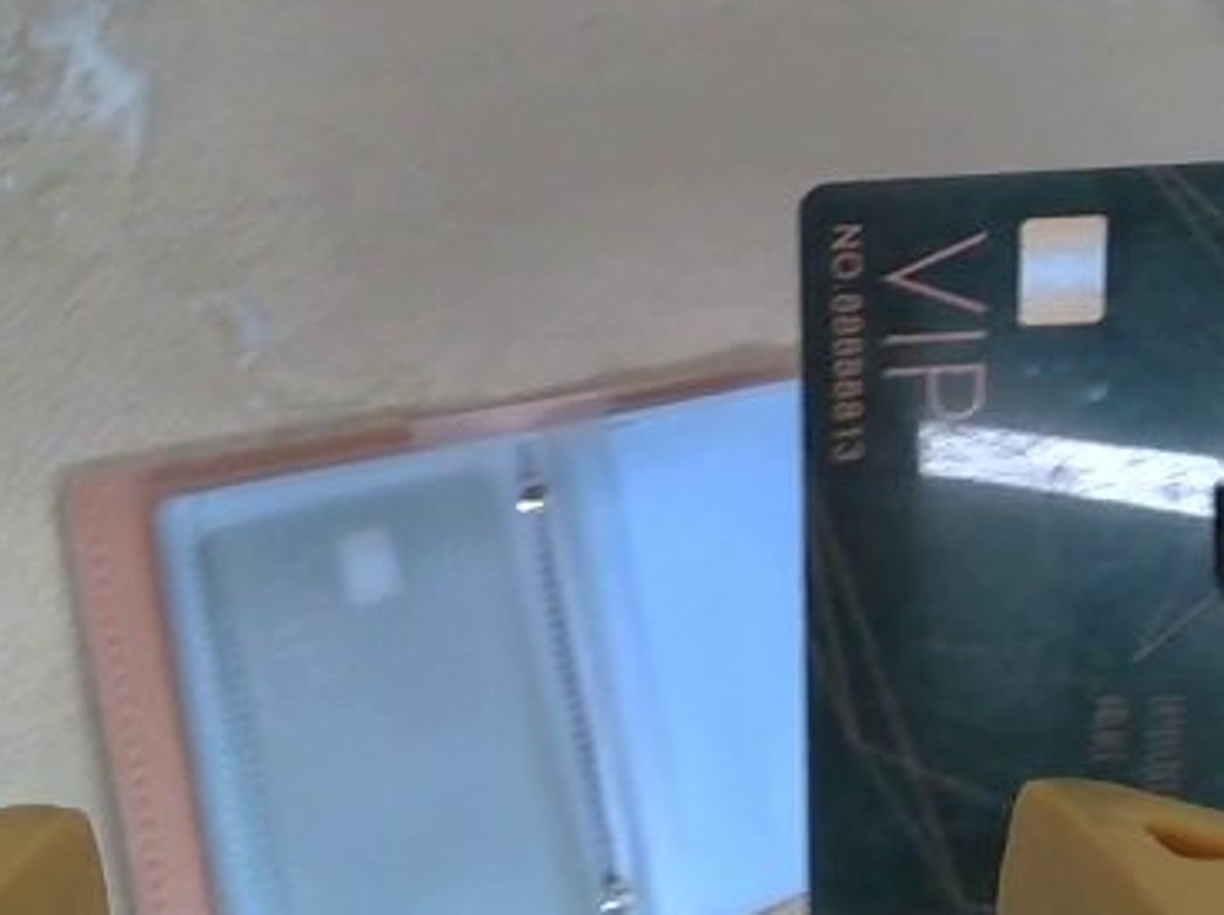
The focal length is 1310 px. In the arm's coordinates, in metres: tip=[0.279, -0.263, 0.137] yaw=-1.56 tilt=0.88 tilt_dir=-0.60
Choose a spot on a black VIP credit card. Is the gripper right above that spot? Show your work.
Black VIP credit card: pixel (1044, 534)
Spot straight below the gripper: (75, 757)
Offset right in the image ~ 0.066 m
Offset up in the image ~ 0.027 m
Image right, in the arm's axes = (cos(yaw), sin(yaw)) = (cos(-1.56), sin(-1.56)) = (0.011, -1.000)
Image up, in the arm's axes = (-sin(yaw), cos(yaw)) = (1.000, 0.011)
Move = offset right * image right + offset up * image up = 0.066 * (0.011, -1.000) + 0.027 * (1.000, 0.011) = (0.028, -0.066) m
New position = tip + move = (0.279, -0.263) + (0.028, -0.066) = (0.307, -0.329) m
Distance to move = sqrt(0.028**2 + (-0.066)**2) = 0.072 m
Lined up (within 0.02 m)? 0.072 >= 0.02, so no
